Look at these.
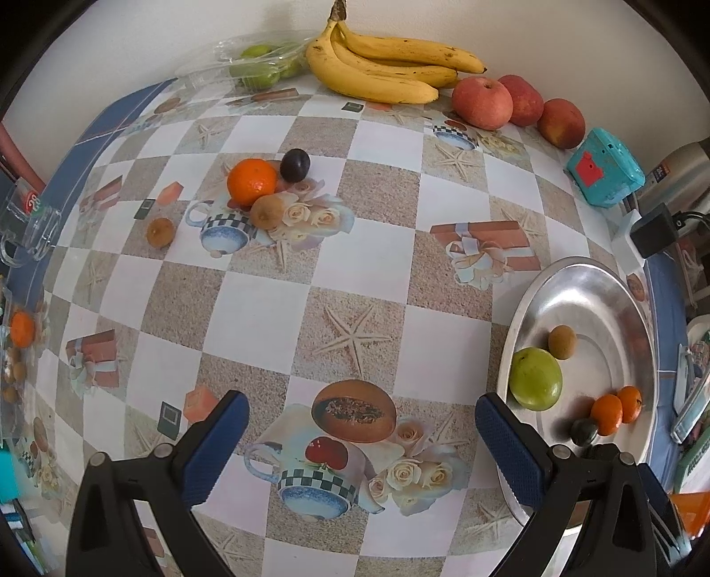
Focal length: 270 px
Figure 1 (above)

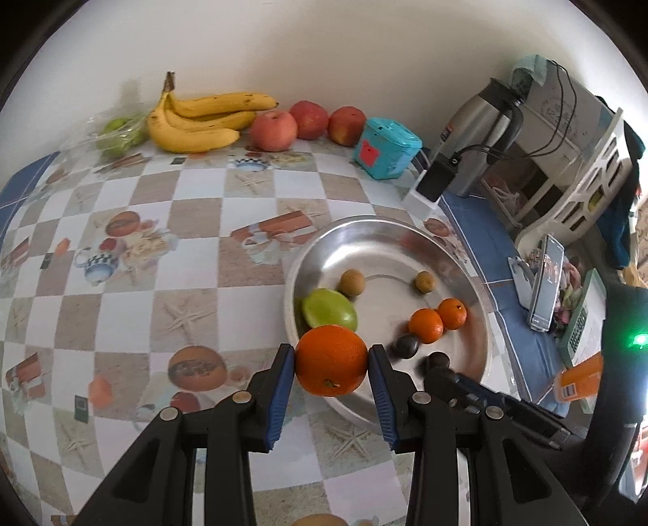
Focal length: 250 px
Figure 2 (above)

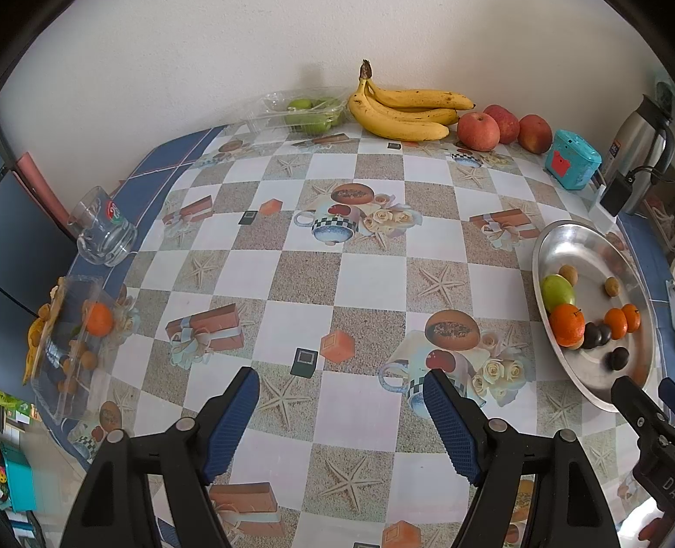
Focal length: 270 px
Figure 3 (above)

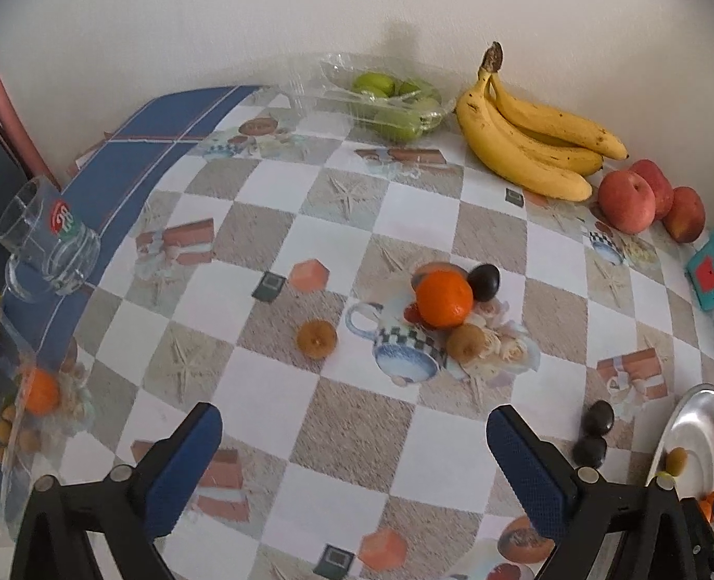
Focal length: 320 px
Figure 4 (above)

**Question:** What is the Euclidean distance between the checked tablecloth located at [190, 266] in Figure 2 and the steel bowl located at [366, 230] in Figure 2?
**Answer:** approx 196 millimeters

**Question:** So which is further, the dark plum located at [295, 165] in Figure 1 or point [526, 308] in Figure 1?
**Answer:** The more distant is the dark plum located at [295, 165] in Figure 1.

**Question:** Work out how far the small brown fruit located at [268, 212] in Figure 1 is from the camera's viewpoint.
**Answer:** 177 millimeters from the camera.

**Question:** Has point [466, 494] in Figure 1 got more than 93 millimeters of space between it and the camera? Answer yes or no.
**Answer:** Yes

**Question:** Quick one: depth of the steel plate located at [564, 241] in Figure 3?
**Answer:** That's 244 millimeters.

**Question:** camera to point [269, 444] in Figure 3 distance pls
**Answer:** Close to 183 millimeters.

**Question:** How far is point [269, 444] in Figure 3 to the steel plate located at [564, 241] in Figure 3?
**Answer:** approx 397 millimeters

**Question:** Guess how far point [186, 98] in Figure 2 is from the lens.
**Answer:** It's roughly 314 millimeters from the lens.

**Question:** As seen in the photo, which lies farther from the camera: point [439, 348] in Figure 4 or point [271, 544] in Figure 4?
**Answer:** Point [439, 348] in Figure 4 is more distant.

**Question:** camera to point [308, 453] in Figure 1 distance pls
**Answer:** 155 millimeters from the camera.

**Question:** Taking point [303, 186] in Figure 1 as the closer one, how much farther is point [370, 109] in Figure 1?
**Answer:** Around 31 millimeters, I think.

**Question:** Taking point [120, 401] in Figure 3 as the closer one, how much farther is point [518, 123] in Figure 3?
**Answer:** Looks like 148 millimeters.

